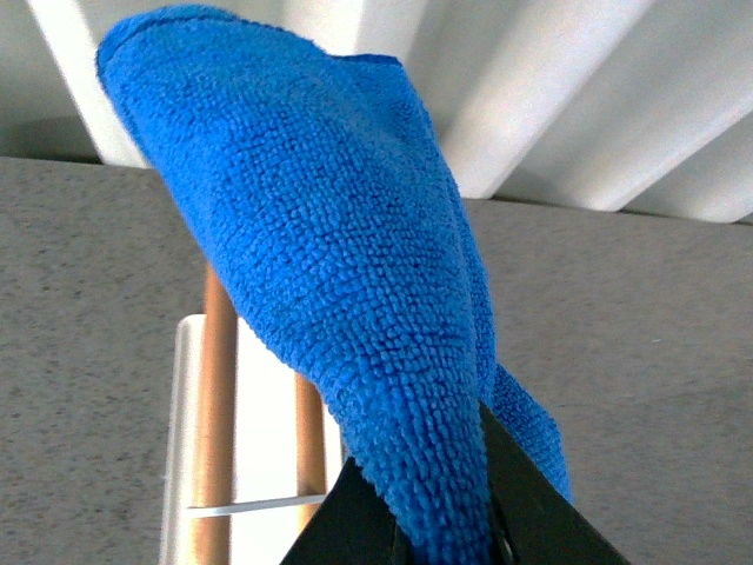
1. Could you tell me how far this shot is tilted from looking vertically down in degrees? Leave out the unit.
31
